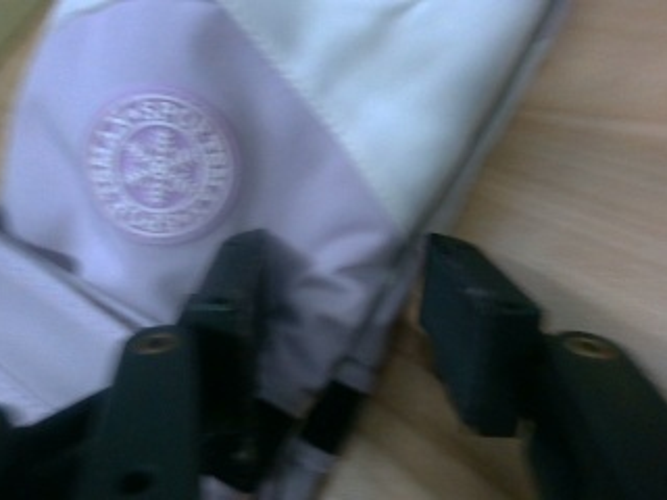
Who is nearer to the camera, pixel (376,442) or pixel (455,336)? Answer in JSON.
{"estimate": "pixel (455,336)"}
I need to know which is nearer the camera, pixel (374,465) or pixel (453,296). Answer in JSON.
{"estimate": "pixel (453,296)"}
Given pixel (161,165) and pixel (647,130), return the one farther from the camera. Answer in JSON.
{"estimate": "pixel (647,130)"}
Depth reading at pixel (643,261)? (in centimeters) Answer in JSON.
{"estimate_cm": 11.4}
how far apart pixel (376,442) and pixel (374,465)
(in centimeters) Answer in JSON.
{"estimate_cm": 0.5}
